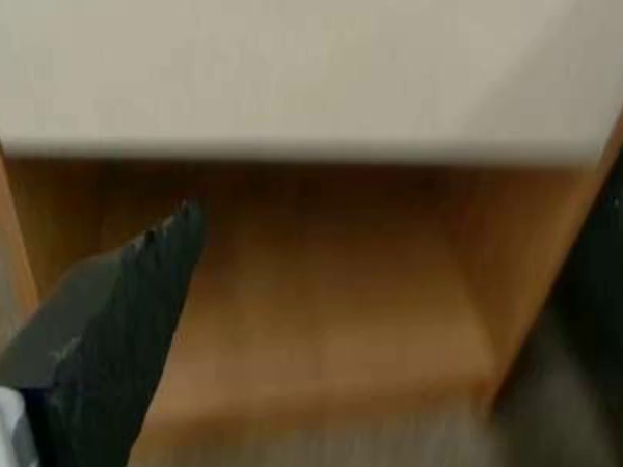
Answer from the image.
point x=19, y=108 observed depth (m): 0.254
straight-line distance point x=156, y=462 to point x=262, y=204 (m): 0.216
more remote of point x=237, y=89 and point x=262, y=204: point x=262, y=204
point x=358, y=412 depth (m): 0.501
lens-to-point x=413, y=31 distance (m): 0.253
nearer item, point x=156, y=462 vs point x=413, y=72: point x=413, y=72
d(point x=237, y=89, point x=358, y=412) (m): 0.315
